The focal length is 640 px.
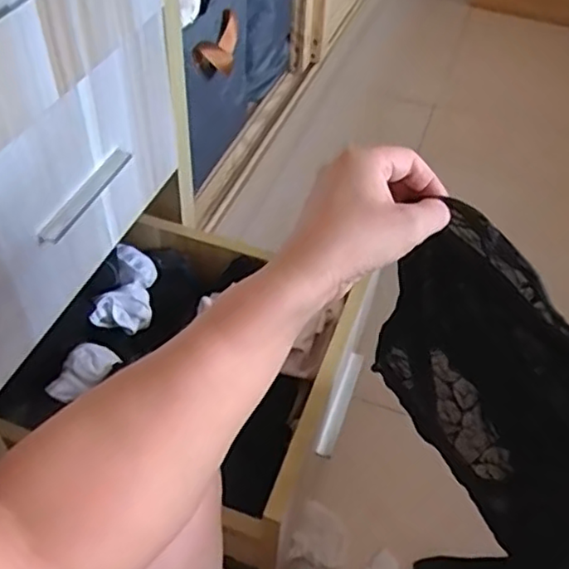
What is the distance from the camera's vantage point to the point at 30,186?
522 millimetres

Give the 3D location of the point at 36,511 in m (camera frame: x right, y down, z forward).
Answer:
(-0.115, 0.105, 0.292)

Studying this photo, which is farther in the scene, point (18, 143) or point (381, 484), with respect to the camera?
point (381, 484)

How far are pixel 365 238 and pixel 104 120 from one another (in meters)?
0.347

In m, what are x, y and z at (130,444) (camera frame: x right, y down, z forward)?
(-0.075, 0.079, 0.310)

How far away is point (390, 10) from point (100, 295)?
1347 millimetres

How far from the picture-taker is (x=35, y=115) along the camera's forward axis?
0.500 m

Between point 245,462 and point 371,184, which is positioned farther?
point 245,462

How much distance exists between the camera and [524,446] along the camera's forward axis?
49.0 centimetres

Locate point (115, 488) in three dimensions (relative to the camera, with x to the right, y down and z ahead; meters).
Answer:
(-0.081, 0.099, 0.304)

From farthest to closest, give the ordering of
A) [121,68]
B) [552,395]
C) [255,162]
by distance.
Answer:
[255,162]
[121,68]
[552,395]

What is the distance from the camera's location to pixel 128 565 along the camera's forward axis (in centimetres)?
31.0

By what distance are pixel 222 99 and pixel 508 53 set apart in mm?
889

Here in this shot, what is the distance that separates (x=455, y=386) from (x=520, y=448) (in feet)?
0.230

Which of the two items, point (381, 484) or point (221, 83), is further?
point (221, 83)

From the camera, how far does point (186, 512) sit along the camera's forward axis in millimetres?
332

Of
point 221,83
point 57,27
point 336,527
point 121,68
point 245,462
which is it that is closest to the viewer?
point 57,27

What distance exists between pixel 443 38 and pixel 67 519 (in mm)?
1618

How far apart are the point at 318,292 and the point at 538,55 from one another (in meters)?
1.425

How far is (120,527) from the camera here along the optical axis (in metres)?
0.304

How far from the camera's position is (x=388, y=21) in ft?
5.698

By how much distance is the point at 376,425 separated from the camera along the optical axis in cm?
82.1

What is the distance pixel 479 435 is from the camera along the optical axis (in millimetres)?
499
